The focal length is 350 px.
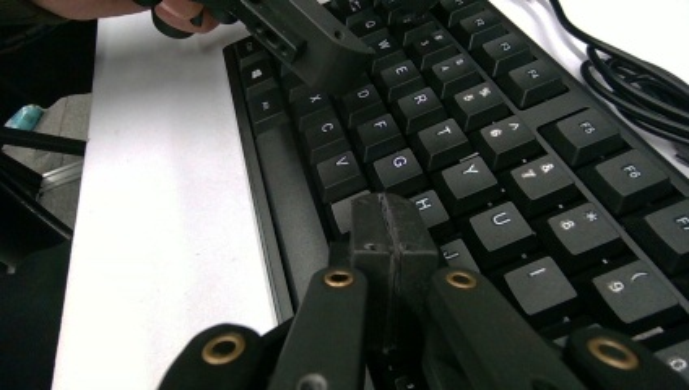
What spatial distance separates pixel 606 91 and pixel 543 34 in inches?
1.97

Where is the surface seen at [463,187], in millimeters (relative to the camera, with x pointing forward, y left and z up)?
(113, -39, 3)

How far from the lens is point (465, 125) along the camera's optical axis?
0.127 meters

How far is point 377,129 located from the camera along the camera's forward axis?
134mm

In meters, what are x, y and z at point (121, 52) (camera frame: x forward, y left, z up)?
(0.243, 0.154, 0.100)

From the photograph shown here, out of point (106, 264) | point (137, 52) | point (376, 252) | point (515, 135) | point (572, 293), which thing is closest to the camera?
point (376, 252)

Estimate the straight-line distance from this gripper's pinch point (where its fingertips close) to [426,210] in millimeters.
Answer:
18

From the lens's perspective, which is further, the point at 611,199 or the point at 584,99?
the point at 584,99

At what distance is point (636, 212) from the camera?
0.326 ft

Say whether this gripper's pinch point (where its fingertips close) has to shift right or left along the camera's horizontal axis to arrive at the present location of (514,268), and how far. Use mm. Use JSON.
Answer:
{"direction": "right", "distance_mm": 39}

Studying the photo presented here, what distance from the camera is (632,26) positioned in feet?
0.513

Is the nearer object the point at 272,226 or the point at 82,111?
the point at 272,226

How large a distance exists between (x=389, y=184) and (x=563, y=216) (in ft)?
0.172

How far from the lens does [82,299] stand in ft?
0.481

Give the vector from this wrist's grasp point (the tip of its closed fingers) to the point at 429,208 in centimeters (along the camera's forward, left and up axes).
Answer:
(0.0, -1.8, 0.4)

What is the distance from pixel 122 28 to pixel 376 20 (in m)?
0.207

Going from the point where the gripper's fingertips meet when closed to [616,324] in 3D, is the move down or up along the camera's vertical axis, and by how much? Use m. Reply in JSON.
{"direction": "down", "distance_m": 0.023}

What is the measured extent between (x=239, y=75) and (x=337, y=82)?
75 millimetres

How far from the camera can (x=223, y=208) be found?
15.4cm

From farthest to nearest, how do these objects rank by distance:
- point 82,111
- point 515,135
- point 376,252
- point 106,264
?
point 82,111
point 106,264
point 515,135
point 376,252

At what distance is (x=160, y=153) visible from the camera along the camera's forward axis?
18.2 cm

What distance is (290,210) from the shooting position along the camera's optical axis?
128 millimetres

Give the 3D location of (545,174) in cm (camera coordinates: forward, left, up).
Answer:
(10.8, -6.2, 0.7)

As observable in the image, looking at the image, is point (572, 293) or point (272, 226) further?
point (272, 226)

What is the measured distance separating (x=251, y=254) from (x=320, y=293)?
0.282ft

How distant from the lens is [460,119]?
13.0 cm

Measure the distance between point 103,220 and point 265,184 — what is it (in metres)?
0.090
